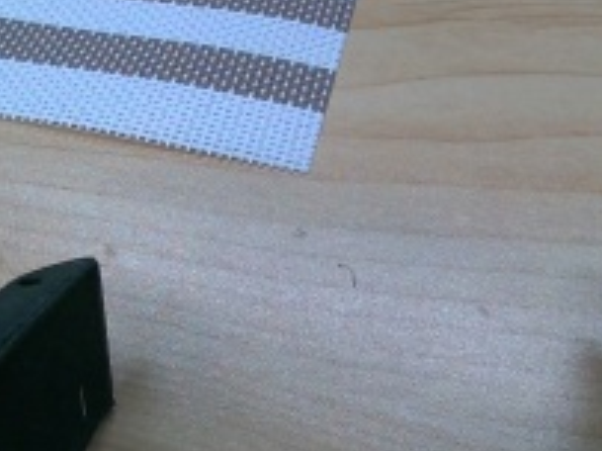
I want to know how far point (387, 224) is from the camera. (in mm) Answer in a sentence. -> That's 116mm.
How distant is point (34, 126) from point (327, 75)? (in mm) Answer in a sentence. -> It's about 59mm.
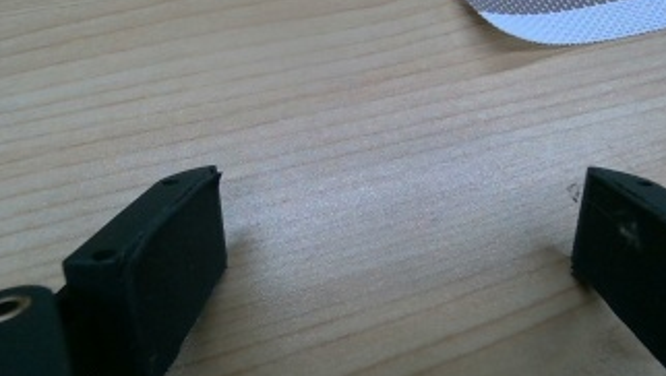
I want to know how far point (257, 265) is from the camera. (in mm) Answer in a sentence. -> That's 104mm.
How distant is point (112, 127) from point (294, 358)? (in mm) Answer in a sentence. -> It's about 77mm.
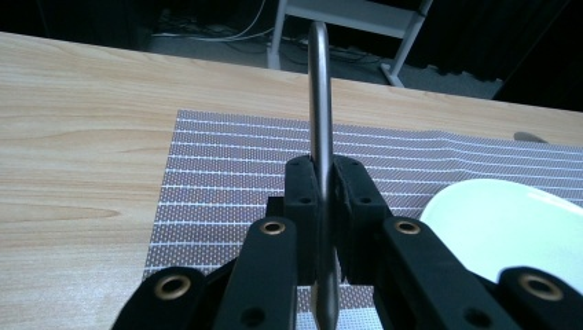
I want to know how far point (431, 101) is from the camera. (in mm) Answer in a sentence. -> That's 329mm.
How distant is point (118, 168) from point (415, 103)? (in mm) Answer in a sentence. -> It's about 281mm.
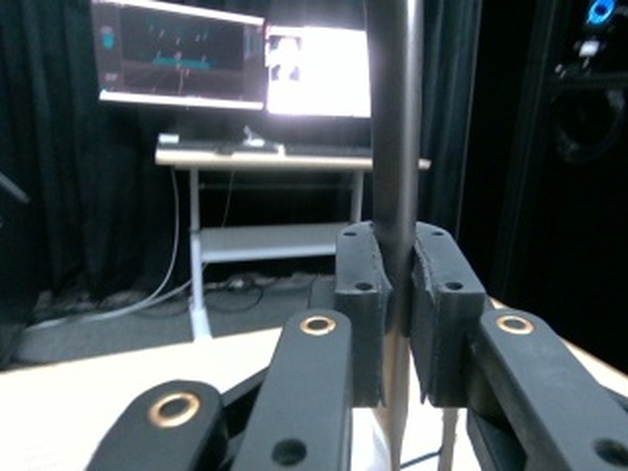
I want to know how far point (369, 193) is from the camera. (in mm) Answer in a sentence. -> That's 2180mm.
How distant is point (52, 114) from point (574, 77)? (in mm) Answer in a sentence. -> It's about 1900mm.
